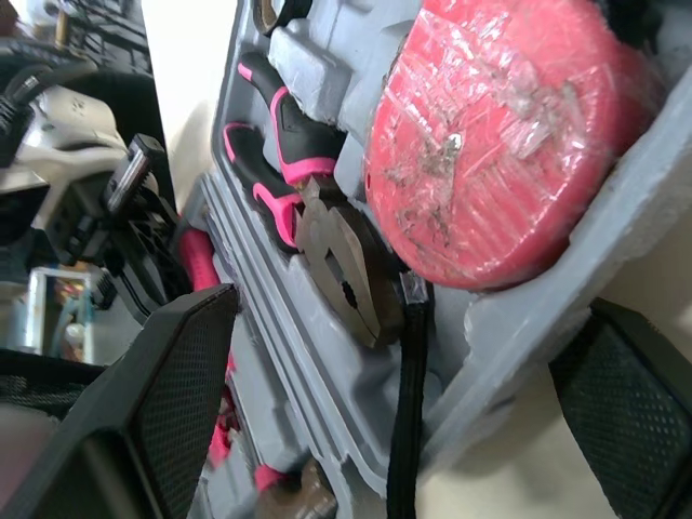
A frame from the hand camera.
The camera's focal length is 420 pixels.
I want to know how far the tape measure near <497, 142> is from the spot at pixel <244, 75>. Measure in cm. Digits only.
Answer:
14.4
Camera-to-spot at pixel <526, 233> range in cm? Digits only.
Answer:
6.2
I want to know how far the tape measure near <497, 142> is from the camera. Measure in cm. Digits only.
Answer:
6.5
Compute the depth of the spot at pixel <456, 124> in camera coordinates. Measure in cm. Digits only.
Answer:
7.1
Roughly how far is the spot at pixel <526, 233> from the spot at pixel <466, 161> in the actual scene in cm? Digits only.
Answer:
1.6
